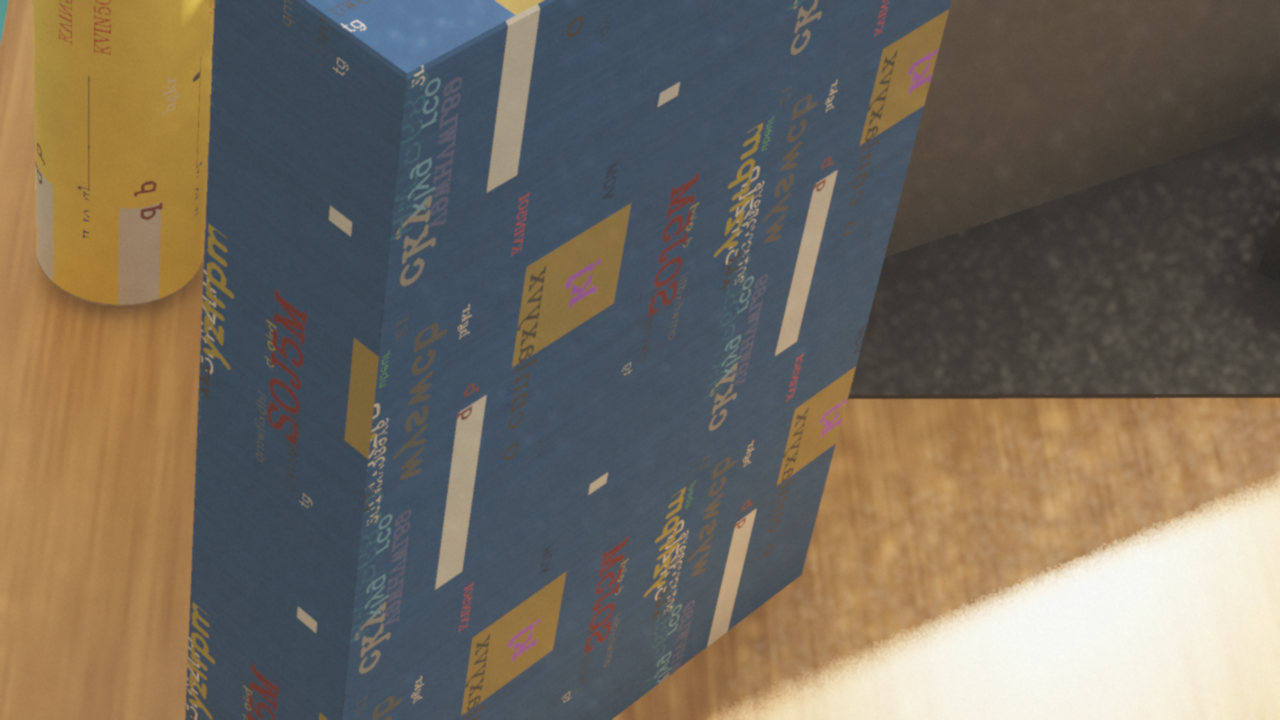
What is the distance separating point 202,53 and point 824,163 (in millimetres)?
230

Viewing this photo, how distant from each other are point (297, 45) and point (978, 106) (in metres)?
0.417

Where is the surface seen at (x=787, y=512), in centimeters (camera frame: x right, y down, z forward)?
(4.3, 4.4, 83.2)

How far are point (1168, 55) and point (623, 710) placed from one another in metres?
0.326

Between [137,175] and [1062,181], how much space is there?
33.0cm

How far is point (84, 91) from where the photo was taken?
2.787ft

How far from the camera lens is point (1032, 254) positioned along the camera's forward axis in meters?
0.990

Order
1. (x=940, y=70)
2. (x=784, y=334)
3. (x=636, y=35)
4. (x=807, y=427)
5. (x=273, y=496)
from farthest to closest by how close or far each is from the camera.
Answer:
1. (x=940, y=70)
2. (x=807, y=427)
3. (x=784, y=334)
4. (x=273, y=496)
5. (x=636, y=35)

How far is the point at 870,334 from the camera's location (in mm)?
949

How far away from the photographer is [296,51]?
0.575 meters

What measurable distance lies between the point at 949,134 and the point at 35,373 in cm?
30.6

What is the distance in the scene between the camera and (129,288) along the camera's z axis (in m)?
0.903

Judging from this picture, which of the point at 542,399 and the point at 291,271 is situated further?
the point at 542,399

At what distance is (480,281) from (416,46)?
0.244 feet

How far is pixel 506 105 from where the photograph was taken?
587 mm

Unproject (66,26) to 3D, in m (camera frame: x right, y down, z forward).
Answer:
(-0.167, -0.097, 0.836)

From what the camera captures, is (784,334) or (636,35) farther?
(784,334)

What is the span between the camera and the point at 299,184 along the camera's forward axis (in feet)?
1.956

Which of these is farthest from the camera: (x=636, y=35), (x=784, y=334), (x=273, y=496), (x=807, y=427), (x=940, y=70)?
(x=940, y=70)

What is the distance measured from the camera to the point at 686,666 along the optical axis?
0.839 m

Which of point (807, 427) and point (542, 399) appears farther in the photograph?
point (807, 427)

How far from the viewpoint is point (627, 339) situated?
2.263 ft

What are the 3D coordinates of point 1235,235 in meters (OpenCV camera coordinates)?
(0.210, -0.044, 1.012)
